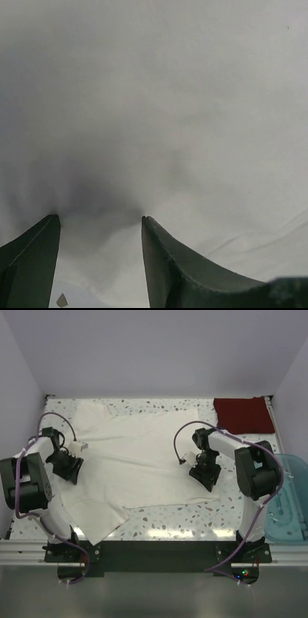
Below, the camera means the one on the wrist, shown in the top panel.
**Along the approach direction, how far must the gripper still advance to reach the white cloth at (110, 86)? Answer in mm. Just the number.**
19

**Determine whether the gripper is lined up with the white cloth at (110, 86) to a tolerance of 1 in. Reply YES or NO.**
NO.

